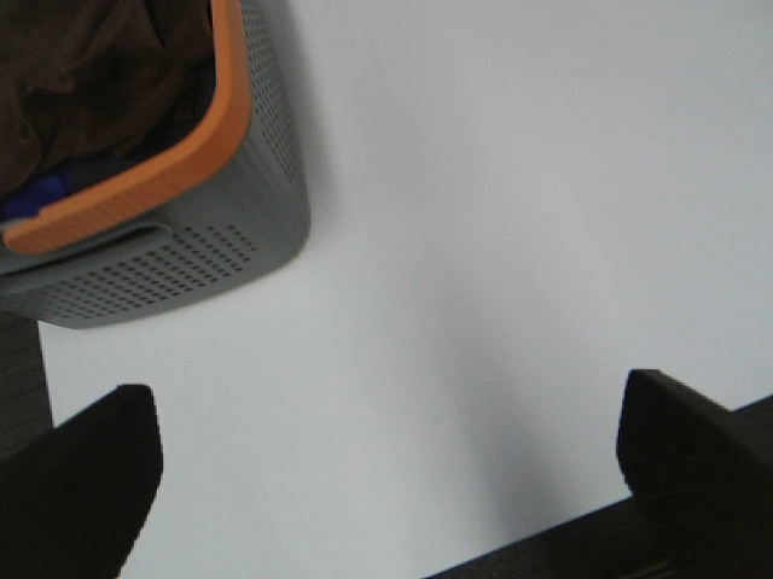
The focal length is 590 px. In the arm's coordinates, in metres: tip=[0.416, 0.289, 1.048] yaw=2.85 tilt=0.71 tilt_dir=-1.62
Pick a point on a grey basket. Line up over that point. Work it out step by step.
Grey basket: at (180, 265)
Where the gripper would land: (462, 449)
Gap right in the image ≈ -0.184 m
Gap up in the image ≈ 0.117 m
Image right, in the arm's axes = (cos(yaw), sin(yaw)) = (cos(2.85), sin(2.85)) = (-0.958, 0.287)
Image up, in the arm's axes = (-sin(yaw), cos(yaw)) = (-0.287, -0.958)
Move = gap right * image right + gap up * image up = -0.184 * (-0.958, 0.287) + 0.117 * (-0.287, -0.958) = (0.143, -0.165) m
Target = tip + move = (0.416, 0.289) + (0.143, -0.165) = (0.559, 0.124) m
Distance to move = sqrt(0.143^2 + (-0.165)^2) = 0.218 m
Lined up to begin with (within 0.02 m)? 0.218 >= 0.02, so no
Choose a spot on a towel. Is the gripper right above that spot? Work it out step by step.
Towel: at (83, 72)
Where the gripper would land: (462, 449)
Gap right in the image ≈ -0.245 m
Gap up in the image ≈ 0.244 m
Image right, in the arm's axes = (cos(yaw), sin(yaw)) = (cos(2.85), sin(2.85)) = (-0.958, 0.287)
Image up, in the arm's axes = (-sin(yaw), cos(yaw)) = (-0.287, -0.958)
Move = gap right * image right + gap up * image up = -0.245 * (-0.958, 0.287) + 0.244 * (-0.287, -0.958) = (0.165, -0.304) m
Target = tip + move = (0.416, 0.289) + (0.165, -0.304) = (0.581, -0.015) m
Distance to move = sqrt(0.165^2 + (-0.304)^2) = 0.346 m
Lined up (within 0.02 m)? 0.346 >= 0.02, so no
